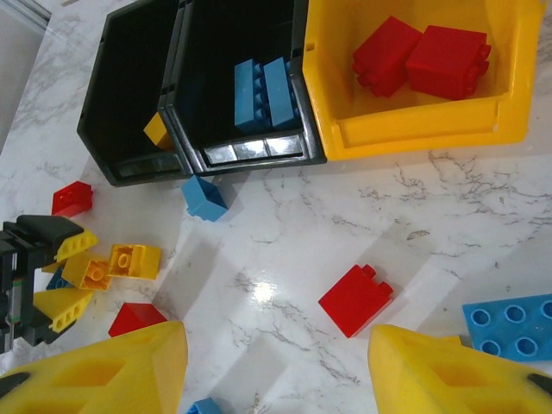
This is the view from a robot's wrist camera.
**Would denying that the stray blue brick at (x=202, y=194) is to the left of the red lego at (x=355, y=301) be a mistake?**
yes

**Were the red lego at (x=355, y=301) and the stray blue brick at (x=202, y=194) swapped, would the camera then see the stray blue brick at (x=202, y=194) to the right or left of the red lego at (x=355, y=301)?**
right

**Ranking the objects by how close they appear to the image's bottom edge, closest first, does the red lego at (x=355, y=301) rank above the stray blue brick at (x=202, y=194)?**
yes

